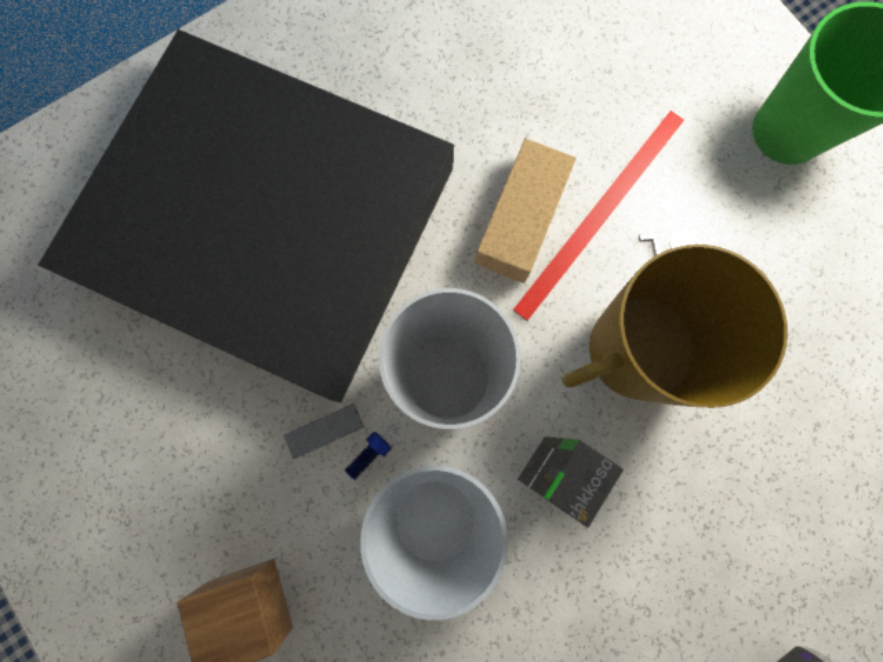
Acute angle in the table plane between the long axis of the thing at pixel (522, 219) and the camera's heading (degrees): 23
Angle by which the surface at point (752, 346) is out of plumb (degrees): 5
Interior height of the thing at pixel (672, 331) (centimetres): 10
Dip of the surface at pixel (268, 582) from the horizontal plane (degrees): 90
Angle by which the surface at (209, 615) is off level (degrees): 0
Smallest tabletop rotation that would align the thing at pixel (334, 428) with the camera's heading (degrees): 66
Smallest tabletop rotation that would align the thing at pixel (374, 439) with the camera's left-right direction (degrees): 47
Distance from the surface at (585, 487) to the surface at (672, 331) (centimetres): 17
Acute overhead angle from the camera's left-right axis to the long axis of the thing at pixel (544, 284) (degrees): 52
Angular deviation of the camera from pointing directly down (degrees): 10
